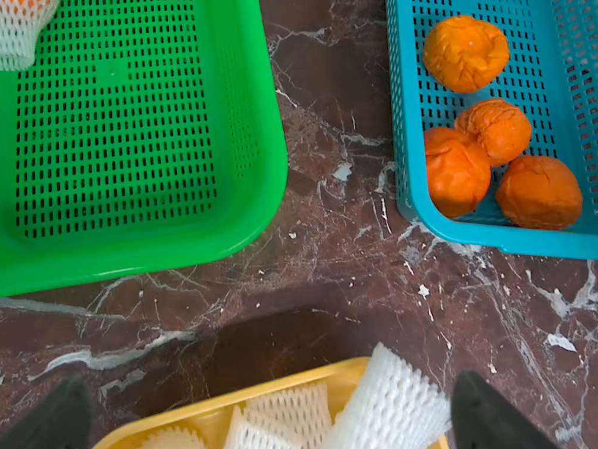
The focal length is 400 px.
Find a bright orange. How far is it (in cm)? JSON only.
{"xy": [467, 45], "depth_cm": 38.5}
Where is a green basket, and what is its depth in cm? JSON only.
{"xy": [103, 164], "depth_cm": 35.3}
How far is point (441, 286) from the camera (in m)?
0.36
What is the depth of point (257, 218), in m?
0.26
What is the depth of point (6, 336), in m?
0.31
